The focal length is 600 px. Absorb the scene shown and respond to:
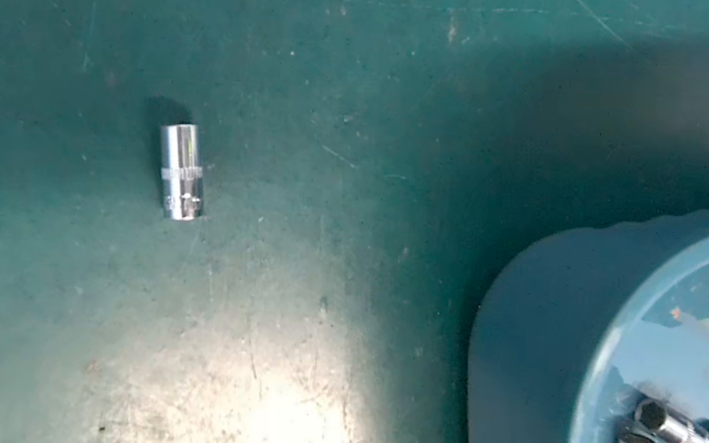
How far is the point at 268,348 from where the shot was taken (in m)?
0.190

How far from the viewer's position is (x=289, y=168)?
0.181 metres

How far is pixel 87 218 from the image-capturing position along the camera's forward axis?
16.2 cm

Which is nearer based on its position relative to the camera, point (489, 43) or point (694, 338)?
point (489, 43)

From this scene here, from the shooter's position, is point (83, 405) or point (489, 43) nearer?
point (83, 405)

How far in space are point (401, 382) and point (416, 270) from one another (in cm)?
3.5

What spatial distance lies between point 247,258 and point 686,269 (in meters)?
0.111

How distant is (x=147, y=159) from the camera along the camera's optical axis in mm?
165

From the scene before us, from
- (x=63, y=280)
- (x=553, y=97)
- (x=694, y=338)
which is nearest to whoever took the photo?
(x=63, y=280)

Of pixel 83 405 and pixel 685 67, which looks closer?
pixel 83 405

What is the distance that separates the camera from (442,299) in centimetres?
20.9

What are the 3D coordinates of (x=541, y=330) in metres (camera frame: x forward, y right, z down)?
(0.171, 0.046, 0.025)

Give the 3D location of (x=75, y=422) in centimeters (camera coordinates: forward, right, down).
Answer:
(17.2, -8.2, 5.4)

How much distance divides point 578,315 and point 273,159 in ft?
0.289

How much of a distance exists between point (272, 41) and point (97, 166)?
0.062 m

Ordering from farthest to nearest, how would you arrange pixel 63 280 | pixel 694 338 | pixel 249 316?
pixel 694 338 > pixel 249 316 > pixel 63 280

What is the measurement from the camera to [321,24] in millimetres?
175

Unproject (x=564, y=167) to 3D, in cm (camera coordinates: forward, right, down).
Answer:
(21.6, 6.8, -1.9)

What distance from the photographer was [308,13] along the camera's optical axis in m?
0.173

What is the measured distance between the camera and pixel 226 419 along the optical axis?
0.189 m

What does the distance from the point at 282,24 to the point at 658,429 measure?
0.615ft

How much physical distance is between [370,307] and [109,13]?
0.117 metres

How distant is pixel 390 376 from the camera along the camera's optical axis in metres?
0.208
